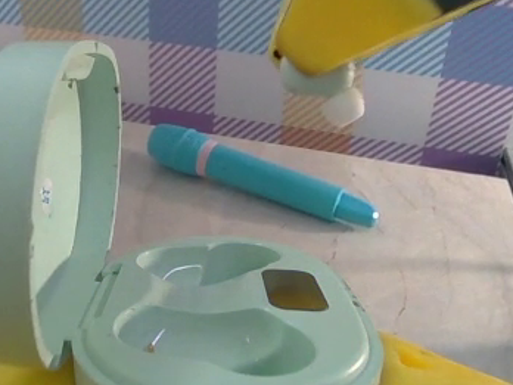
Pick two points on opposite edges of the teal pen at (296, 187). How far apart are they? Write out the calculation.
Real size ≈ 23.8 cm
Edges: (149, 138), (378, 214)
Apparent size = √((378 − 149)² + (214 − 138)²) = 241 px
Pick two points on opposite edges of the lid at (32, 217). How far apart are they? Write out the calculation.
Real size ≈ 3.6 cm
Edges: (17, 363), (52, 43)
Apparent size = √((52 − 17)² + (363 − 43)²) = 322 px
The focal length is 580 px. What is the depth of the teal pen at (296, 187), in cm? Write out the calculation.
Depth = focal length × real size ÷ apparent size = 580 × 23.8 ÷ 241 = 57.3 cm
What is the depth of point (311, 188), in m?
0.531
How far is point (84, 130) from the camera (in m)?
0.102
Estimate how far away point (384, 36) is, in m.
0.146
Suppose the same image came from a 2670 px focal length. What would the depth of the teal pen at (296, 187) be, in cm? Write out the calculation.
Depth = focal length × real size ÷ apparent size = 2670 × 23.8 ÷ 241 = 263.7 cm
